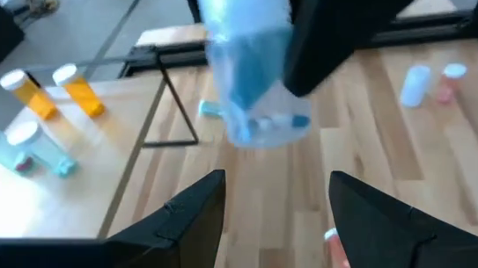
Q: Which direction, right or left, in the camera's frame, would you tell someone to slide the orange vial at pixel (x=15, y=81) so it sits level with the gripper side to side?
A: right
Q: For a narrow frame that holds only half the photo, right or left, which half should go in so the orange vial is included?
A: left
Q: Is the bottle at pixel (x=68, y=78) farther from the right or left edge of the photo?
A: right
